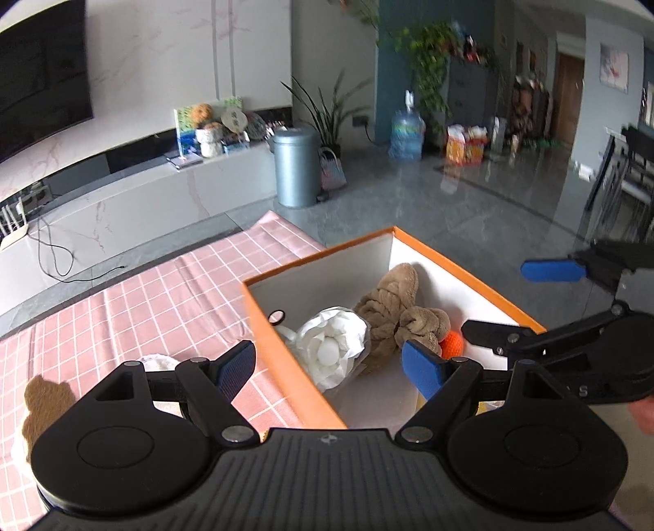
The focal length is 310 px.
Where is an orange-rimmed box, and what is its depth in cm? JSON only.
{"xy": [337, 275], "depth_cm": 35.2}
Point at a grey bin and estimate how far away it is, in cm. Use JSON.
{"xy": [296, 146], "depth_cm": 136.5}
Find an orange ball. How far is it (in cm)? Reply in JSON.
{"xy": [453, 345], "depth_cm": 31.2}
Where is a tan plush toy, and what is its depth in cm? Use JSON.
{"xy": [389, 309], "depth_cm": 33.0}
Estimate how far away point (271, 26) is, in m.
1.302
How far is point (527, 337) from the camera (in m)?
0.122
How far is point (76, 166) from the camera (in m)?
1.061
